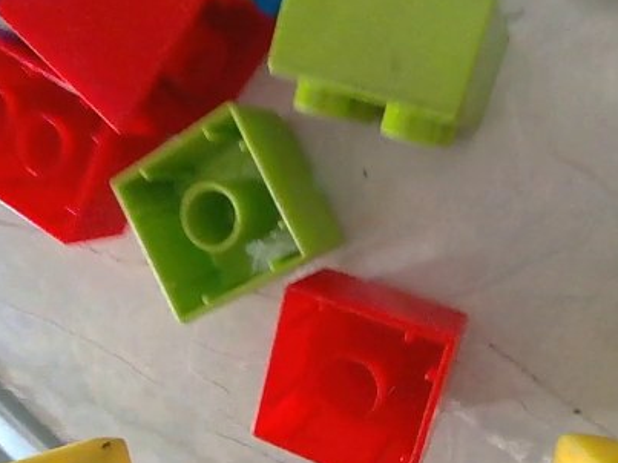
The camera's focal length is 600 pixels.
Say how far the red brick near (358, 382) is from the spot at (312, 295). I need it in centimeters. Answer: ~2.0 centimeters
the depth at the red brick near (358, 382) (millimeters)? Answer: ~113 millimeters
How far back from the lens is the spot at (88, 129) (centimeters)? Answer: ~12.6 centimeters
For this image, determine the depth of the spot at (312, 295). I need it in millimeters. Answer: ~107 millimeters
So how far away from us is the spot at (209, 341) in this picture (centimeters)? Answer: ~14.4 centimeters
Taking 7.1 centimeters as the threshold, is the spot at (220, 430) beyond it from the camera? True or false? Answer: true
